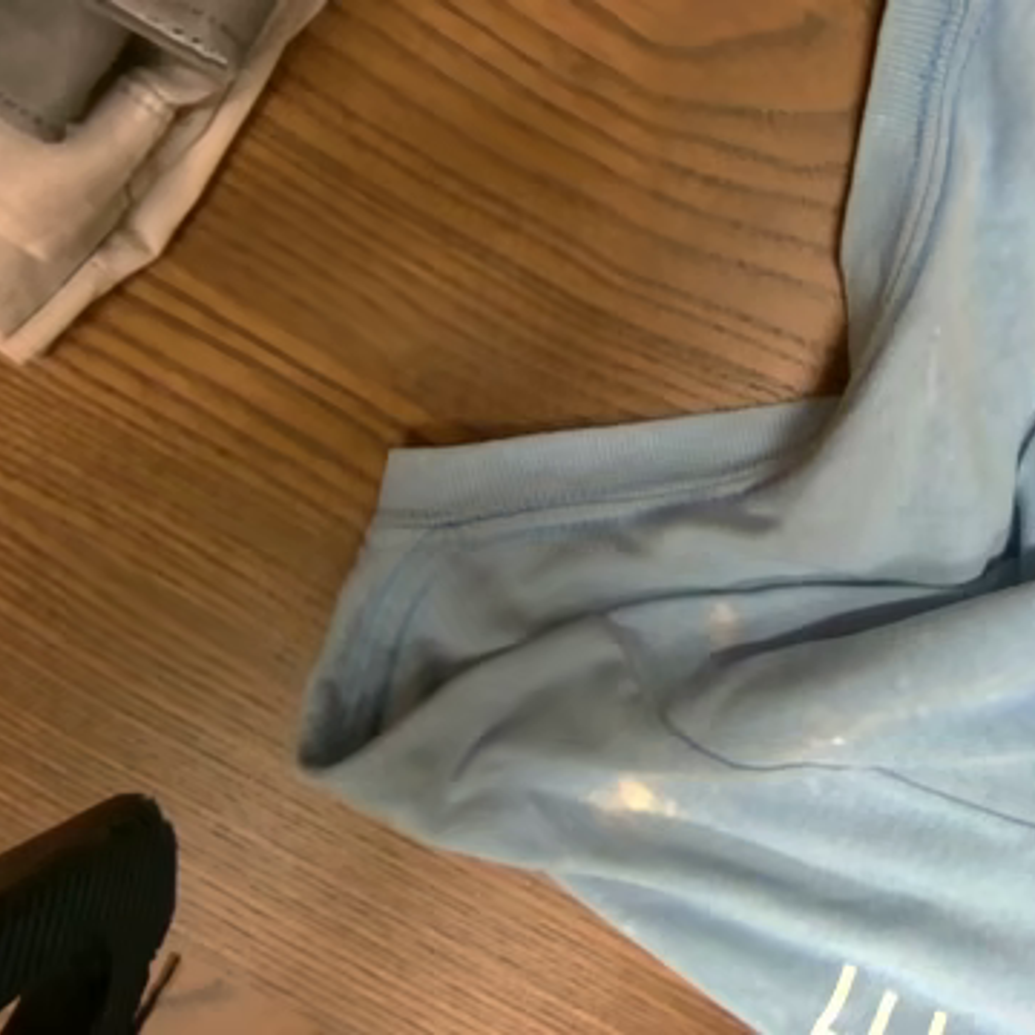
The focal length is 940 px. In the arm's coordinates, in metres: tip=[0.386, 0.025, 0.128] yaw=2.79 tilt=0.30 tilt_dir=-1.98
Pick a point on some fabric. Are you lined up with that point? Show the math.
Fabric: pixel (763, 659)
Where the gripper would land: (608, 576)
Error right in the picture ≈ 0.038 m
Error up in the picture ≈ -0.020 m
Picture right, in the arm's axes = (cos(yaw), sin(yaw)) = (cos(2.79), sin(2.79)) = (-0.939, 0.344)
Picture up, in the arm's axes = (-sin(yaw), cos(yaw)) = (-0.344, -0.939)
Move = error right × picture right + error up × picture up = 0.038 × (-0.939, 0.344) + (-0.020) × (-0.344, -0.939) = (-0.029, 0.032) m
Goal = tip + move = (0.386, 0.025) + (-0.029, 0.032) = (0.357, 0.057) m
Length of the move = √((-0.029)² + 0.032²) = 0.043 m
Lined up (within 0.02 m)? 0.043 ≥ 0.02, so no
